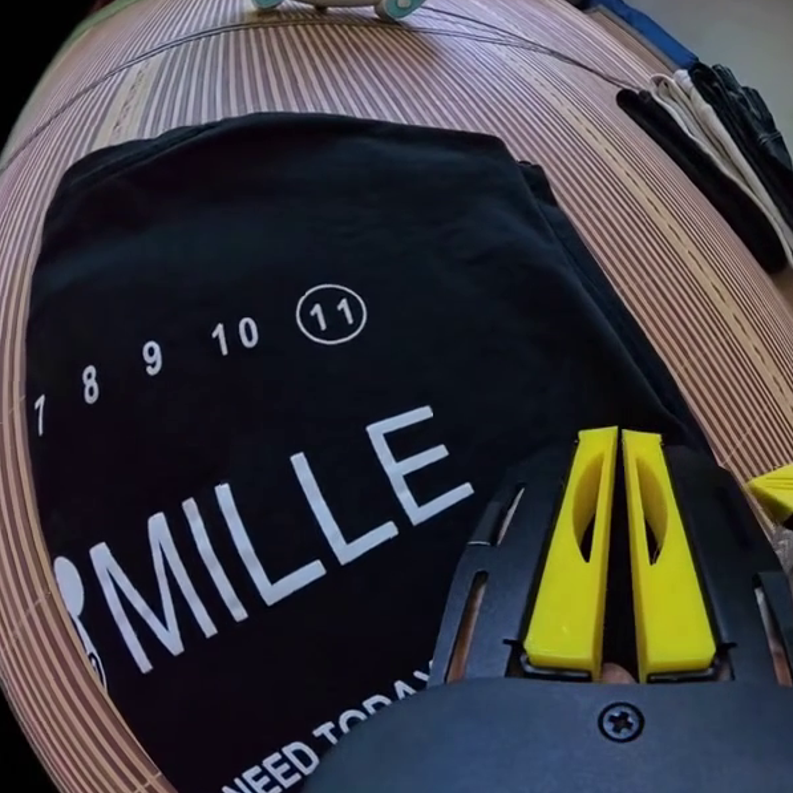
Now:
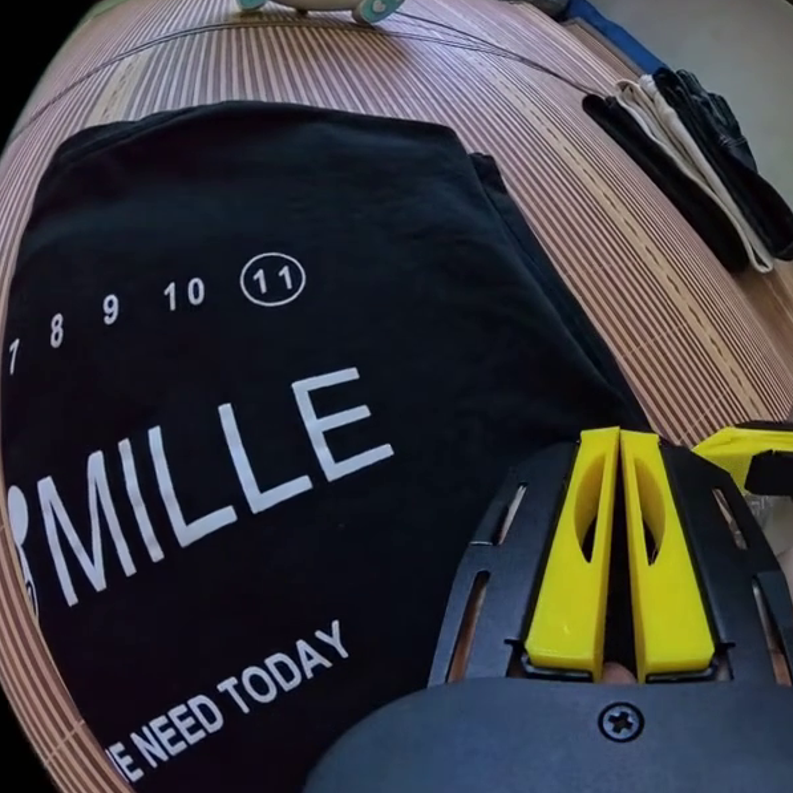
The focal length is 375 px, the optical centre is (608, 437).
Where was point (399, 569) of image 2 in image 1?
hidden
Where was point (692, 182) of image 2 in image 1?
[731, 181]
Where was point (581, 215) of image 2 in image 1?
[627, 223]
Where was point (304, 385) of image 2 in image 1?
[379, 428]
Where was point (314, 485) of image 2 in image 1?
[399, 531]
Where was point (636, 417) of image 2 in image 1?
[695, 439]
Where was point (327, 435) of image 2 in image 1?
[407, 478]
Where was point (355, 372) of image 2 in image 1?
[429, 411]
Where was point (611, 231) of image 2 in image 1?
[657, 239]
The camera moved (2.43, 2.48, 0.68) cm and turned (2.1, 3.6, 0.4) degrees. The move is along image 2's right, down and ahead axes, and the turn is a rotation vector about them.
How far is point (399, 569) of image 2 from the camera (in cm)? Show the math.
Same point in image 1: hidden, so can't triangulate
Depth ≈ 13.6 cm
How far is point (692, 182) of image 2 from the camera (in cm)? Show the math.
Same point in image 1: (731, 181)
Lens distortion: too large to triangulate
Depth ≈ 53.8 cm
